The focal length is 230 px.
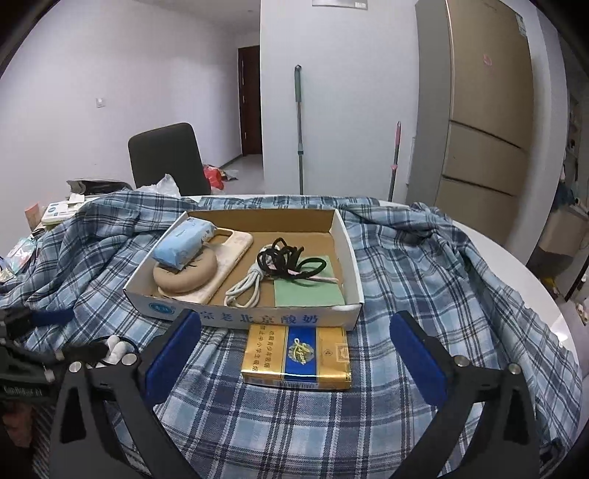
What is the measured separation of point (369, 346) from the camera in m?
0.19

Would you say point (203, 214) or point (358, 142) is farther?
point (358, 142)

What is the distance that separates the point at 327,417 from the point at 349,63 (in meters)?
1.47

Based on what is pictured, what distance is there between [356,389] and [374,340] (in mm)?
53

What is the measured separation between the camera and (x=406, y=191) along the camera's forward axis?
4.345 ft

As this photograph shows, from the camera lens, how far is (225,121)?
3157 millimetres

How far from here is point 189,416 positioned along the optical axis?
126mm

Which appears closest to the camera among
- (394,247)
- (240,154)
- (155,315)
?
(155,315)

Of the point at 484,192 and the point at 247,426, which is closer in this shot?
the point at 247,426

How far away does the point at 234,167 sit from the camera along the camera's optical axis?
3.43 metres

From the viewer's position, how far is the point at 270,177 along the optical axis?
4.743ft

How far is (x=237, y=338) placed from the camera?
7.85 inches

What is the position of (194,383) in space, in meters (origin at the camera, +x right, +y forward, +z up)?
(-0.083, 0.151, -0.115)

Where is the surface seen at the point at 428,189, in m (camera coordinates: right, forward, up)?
(0.679, 0.970, 0.283)

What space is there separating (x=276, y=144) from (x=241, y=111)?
3018mm

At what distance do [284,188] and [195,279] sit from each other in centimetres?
131.3

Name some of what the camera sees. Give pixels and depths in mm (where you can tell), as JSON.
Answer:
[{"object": "blue tissue pack", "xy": [182, 243], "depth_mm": 232}, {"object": "blue plaid cloth", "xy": [423, 258], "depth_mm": 288}, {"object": "shallow cardboard box", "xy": [353, 268], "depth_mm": 222}, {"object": "pale phone case", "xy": [235, 244], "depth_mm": 307}, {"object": "white cable", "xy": [245, 286]}, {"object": "green sheet", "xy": [307, 293], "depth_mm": 235}]

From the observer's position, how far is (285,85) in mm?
1098
